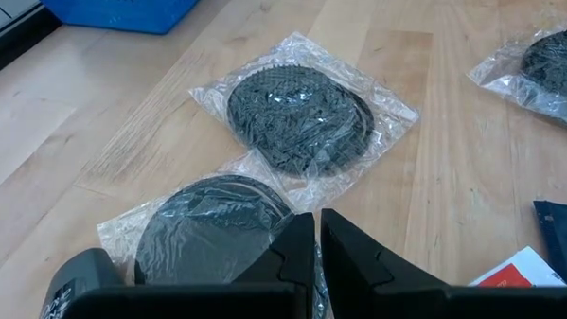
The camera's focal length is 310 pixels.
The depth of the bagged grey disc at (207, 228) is 0.139 m.
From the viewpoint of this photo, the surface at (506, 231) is 0.135 m away.
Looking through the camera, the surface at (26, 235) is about 0.164 m away.
